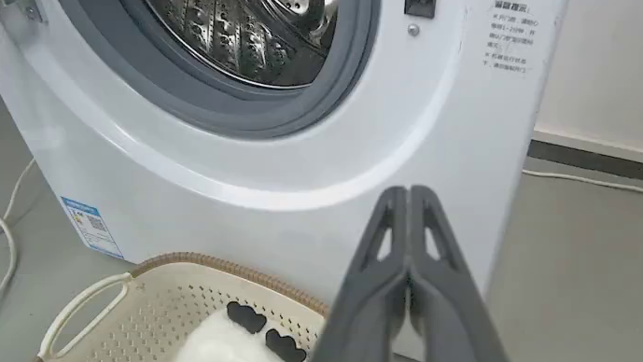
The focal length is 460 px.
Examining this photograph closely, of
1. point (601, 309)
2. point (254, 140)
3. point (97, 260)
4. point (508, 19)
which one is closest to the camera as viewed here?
point (508, 19)

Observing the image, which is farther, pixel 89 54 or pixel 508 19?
pixel 89 54

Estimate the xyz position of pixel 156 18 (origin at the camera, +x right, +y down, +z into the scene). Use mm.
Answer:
(-187, -187, 551)

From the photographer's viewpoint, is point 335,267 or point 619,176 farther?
point 619,176

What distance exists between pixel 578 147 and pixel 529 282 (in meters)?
0.335

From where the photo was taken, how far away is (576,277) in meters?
0.684

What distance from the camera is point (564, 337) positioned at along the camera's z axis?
61.1cm

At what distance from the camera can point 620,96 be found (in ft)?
2.493

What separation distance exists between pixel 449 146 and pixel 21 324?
2.252 feet

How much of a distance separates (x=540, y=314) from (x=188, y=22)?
626 mm

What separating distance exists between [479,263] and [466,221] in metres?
0.053

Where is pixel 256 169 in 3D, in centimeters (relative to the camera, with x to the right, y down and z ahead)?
(-6.9, -1.3, 50.6)

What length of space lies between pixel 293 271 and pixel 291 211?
10.4cm

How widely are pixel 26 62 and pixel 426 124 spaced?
44.9 cm

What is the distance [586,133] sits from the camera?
83.1 cm

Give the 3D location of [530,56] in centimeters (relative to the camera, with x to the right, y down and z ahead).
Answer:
(13.8, -8.3, 28.4)

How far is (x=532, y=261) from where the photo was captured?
71.6 centimetres

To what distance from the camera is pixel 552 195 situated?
32.53 inches

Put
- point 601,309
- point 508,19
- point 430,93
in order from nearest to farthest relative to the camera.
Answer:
point 508,19
point 430,93
point 601,309

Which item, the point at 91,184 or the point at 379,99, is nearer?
the point at 379,99

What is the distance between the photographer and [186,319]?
2.098 ft

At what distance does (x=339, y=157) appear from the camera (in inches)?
17.40

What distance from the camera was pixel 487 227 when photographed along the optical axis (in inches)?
15.24
